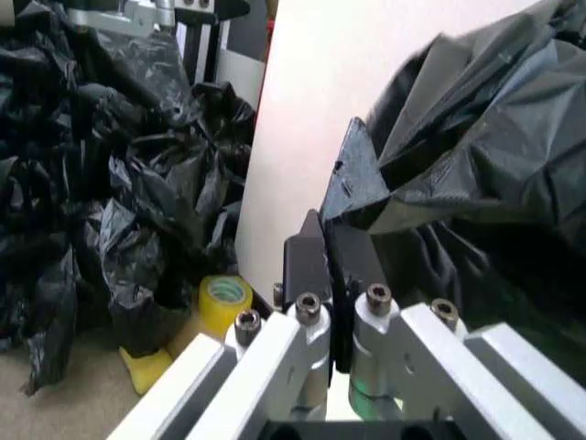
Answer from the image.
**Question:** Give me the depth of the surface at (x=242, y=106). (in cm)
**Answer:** Looks like 100.5 centimeters.

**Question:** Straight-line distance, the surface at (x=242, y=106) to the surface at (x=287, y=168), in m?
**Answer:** Somewhere around 0.397 meters.

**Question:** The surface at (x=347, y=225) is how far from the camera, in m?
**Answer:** Roughly 0.125 meters from the viewpoint.

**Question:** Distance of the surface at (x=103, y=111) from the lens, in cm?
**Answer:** I'd say 59.5 centimeters.

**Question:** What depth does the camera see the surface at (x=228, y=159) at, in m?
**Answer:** Close to 0.882 meters.

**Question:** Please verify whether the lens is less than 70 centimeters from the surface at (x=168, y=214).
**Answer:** Yes

